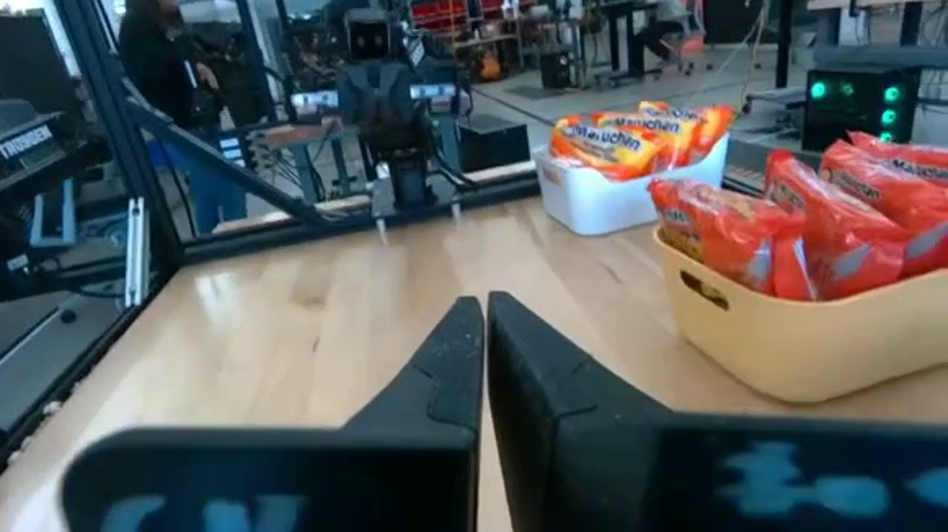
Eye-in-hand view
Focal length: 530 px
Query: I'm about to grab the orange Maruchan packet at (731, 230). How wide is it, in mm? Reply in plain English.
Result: The orange Maruchan packet at (731, 230) is roughly 48 mm across.
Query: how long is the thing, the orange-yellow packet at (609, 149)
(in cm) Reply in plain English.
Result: Judging from the image, the orange-yellow packet at (609, 149) is about 12.1 cm long.
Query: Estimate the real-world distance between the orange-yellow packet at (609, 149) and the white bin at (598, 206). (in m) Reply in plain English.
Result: The segment joining the orange-yellow packet at (609, 149) and the white bin at (598, 206) has a length of 0.067 m.
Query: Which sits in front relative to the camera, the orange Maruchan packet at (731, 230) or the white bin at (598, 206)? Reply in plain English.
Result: Out of the orange Maruchan packet at (731, 230) and the white bin at (598, 206), closest to the camera is the orange Maruchan packet.
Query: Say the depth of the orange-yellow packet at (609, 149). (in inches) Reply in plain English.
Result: Along the camera's viewing axis, the orange-yellow packet at (609, 149) is 23.1 in out.
